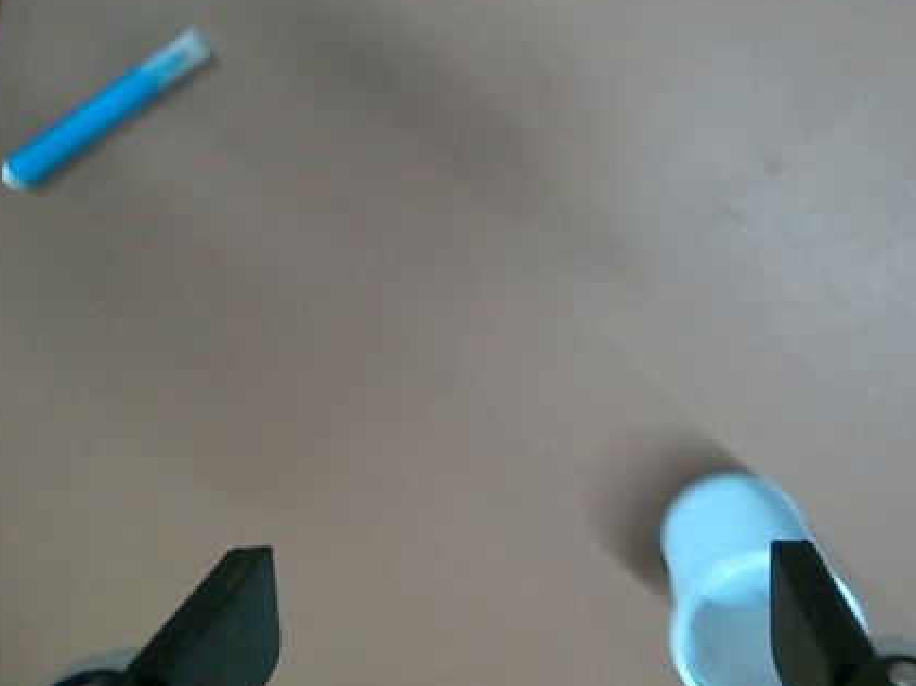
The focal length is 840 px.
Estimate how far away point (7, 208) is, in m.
0.461
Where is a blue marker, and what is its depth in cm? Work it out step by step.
Location: (137, 87)
Edge pixels: (5, 183), (204, 41)
Span in the image = sqrt((204 - 5)^2 + (183 - 41)^2) = 244 px
Real span: about 13.5 cm
Depth = focal length * real span / span in the image = 840 * 13.5 / 244 = 46.5 cm
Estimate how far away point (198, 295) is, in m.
0.466
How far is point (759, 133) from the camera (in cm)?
44.2
